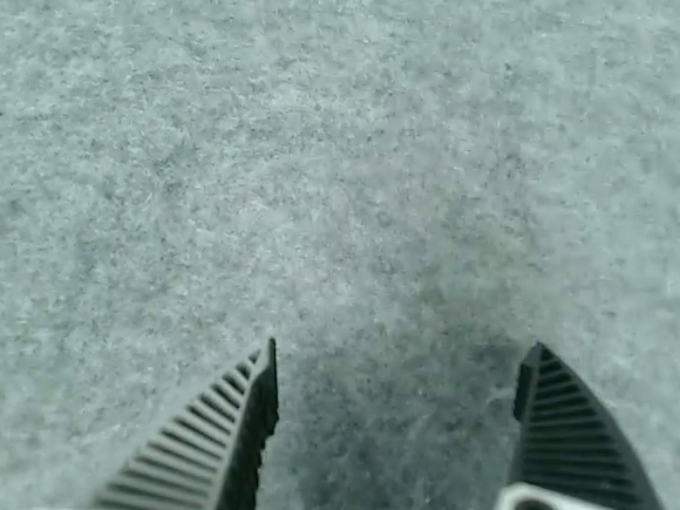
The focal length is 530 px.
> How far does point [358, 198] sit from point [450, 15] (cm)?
11.2 centimeters
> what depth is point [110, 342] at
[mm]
162 millimeters
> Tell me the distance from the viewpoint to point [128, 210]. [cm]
18.2 centimeters
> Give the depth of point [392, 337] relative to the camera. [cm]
17.3 centimeters
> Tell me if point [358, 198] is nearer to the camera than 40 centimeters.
yes
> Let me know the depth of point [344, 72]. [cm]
22.3 centimeters
